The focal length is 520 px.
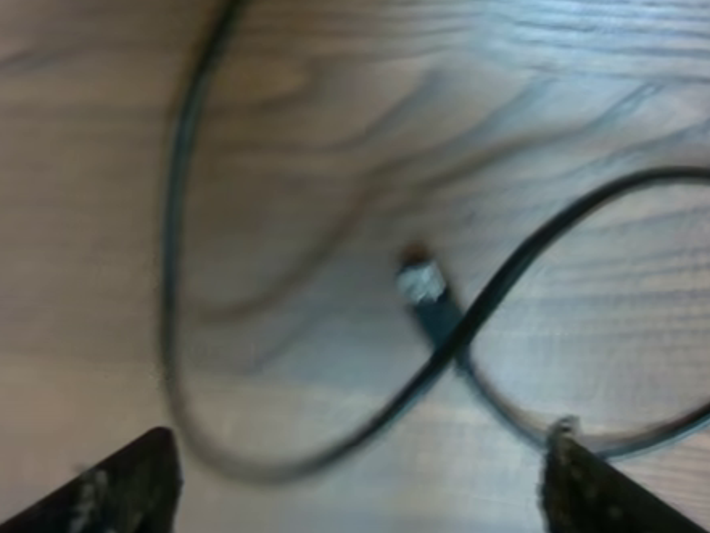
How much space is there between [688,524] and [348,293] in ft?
0.447

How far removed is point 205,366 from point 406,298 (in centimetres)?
8.7

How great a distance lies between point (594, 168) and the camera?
0.159 meters

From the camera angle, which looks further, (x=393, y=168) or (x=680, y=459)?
(x=680, y=459)

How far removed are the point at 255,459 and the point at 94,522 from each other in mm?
175

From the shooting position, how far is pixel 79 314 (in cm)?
20.6

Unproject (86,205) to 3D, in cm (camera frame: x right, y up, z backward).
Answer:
(-9.3, 2.1, -18.4)

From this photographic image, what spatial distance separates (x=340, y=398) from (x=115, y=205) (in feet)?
0.366

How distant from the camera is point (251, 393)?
216mm

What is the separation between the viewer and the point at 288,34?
151 millimetres

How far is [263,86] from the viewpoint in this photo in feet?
0.520

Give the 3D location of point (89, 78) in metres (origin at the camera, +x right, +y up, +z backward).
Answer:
(-0.082, 0.058, -0.163)

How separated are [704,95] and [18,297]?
24.6cm

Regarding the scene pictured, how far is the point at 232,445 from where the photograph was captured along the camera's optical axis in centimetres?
23.1

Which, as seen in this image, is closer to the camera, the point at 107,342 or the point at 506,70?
the point at 506,70

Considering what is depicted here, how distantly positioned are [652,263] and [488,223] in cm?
5.7

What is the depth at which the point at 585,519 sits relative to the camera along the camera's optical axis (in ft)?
0.252

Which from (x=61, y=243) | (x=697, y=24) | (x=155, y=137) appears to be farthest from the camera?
(x=61, y=243)

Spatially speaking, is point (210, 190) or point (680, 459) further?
point (680, 459)

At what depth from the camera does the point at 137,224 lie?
18.5 cm

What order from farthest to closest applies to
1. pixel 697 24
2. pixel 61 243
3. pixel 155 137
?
1. pixel 61 243
2. pixel 155 137
3. pixel 697 24

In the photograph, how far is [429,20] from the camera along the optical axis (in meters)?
0.145

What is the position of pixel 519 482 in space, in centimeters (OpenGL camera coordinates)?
(7.1, -9.4, -22.3)
